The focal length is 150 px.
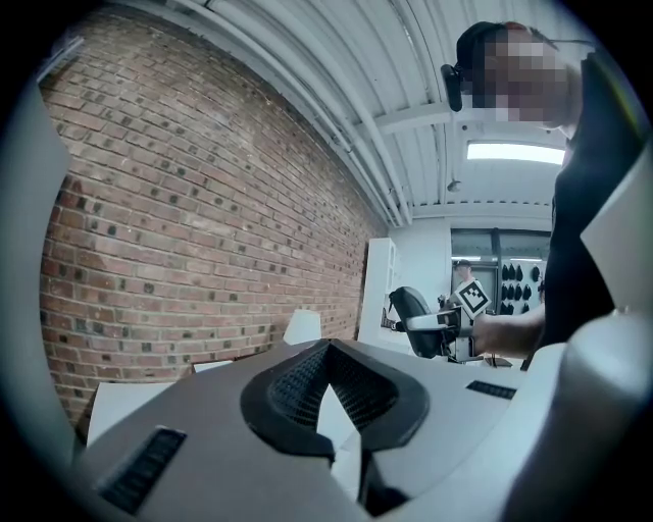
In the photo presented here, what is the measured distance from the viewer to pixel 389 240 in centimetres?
178.7

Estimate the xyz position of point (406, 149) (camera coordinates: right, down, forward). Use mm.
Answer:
(1012, -1399, 1558)

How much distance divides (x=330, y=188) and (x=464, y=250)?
9.288 feet

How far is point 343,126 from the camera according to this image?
3.460 feet

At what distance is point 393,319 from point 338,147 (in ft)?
7.779

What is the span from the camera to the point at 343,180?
59.65 inches

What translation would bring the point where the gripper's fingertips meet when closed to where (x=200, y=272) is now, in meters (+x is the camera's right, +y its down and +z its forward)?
(-0.542, 0.000, 0.437)

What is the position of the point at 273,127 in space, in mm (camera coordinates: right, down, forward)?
(-341, -868, 793)

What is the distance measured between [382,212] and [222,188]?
2.536 metres

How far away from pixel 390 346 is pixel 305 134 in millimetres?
2180

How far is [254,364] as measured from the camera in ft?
0.236

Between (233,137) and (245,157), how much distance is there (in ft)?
0.433

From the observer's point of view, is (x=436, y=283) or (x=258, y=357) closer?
(x=258, y=357)

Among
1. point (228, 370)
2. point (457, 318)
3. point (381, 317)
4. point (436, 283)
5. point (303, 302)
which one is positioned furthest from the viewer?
point (436, 283)

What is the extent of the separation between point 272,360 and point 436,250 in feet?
10.122

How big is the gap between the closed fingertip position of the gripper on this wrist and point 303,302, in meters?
1.001

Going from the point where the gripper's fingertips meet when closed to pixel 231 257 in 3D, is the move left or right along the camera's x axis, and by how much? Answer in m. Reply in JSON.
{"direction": "left", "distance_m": 0.459}

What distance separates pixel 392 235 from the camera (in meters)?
2.880

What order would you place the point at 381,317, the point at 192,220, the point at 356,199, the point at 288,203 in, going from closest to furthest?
1. the point at 192,220
2. the point at 288,203
3. the point at 381,317
4. the point at 356,199

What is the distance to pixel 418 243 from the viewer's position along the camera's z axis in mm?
2596

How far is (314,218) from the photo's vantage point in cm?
115.3

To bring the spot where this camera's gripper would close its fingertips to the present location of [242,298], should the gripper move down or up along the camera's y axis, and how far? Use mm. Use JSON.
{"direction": "down", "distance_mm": 138}

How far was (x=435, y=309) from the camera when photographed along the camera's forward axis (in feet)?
7.095

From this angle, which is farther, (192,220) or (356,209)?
(356,209)

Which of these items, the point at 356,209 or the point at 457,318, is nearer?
the point at 457,318

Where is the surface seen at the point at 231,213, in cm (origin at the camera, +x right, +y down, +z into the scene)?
(-45.5, -22.4, 65.2)

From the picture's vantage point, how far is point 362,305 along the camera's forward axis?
1.754 meters
